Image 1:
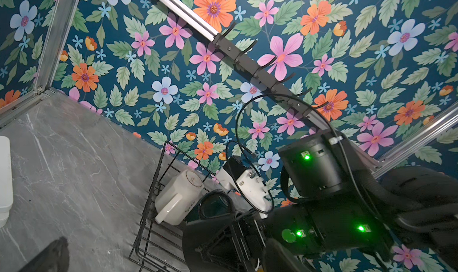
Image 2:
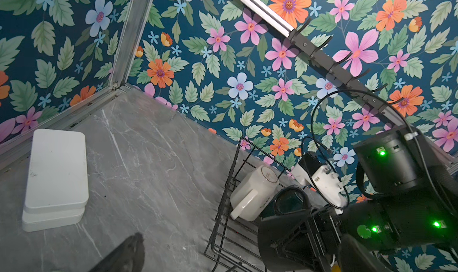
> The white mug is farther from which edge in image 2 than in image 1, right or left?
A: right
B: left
B
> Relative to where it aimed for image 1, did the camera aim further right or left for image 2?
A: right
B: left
B
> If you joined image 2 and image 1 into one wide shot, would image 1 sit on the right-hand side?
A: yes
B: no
A
